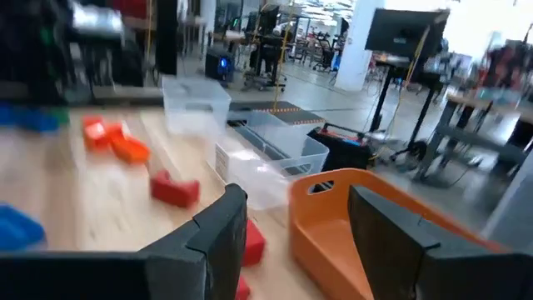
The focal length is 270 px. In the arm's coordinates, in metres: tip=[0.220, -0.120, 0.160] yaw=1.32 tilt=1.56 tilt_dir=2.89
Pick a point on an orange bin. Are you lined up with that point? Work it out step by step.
Orange bin: pixel (343, 279)
Spot straight below the gripper: below the picture
Gap right in the picture ≈ 0.067 m
Gap up in the picture ≈ 0.082 m
Picture right, in the arm's axes = (cos(yaw), sin(yaw)) = (cos(1.32), sin(1.32)) = (0.248, 0.969)
Picture up, in the arm's axes = (-sin(yaw), cos(yaw)) = (-0.969, 0.248)
Move = gap right × picture right + gap up × picture up = 0.067 × (0.248, 0.969) + 0.082 × (-0.969, 0.248) = (-0.063, 0.085) m
Goal = tip + move = (0.220, -0.120) + (-0.063, 0.085) = (0.157, -0.035) m
Distance to move = √((-0.063)² + 0.085²) = 0.106 m
Lined up (within 0.02 m)? 0.106 ≥ 0.02, so no
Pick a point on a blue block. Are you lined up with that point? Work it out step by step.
Blue block: pixel (21, 230)
Spot straight below the gripper: below the picture
Gap right in the picture ≈ -0.236 m
Gap up in the picture ≈ 0.117 m
Picture right, in the arm's axes = (cos(yaw), sin(yaw)) = (cos(1.32), sin(1.32)) = (0.248, 0.969)
Picture up, in the arm's axes = (-sin(yaw), cos(yaw)) = (-0.969, 0.248)
Move = gap right × picture right + gap up × picture up = -0.236 × (0.248, 0.969) + 0.117 × (-0.969, 0.248) = (-0.172, -0.200) m
Goal = tip + move = (0.220, -0.120) + (-0.172, -0.200) = (0.048, -0.320) m
Distance to move = √((-0.172)² + (-0.200)²) = 0.264 m
Lined up (within 0.02 m)? 0.264 ≥ 0.02, so no
